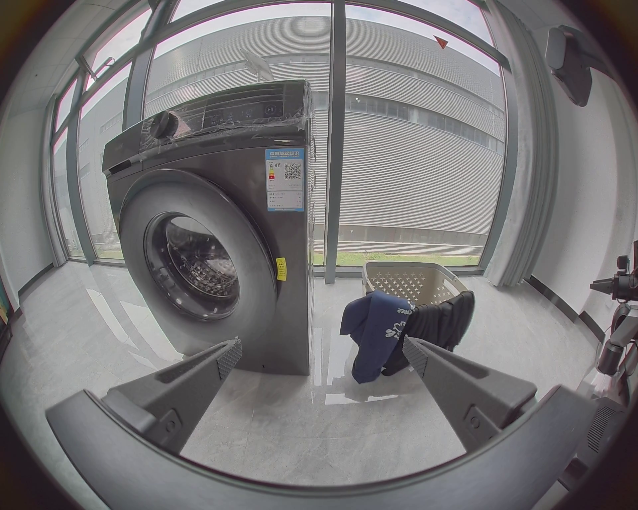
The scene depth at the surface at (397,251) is 124.4 cm.
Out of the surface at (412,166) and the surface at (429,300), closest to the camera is the surface at (429,300).
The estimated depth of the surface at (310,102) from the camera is 23.3 cm.
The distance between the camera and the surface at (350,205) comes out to 109.4 cm.
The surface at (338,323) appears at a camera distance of 83.4 cm.
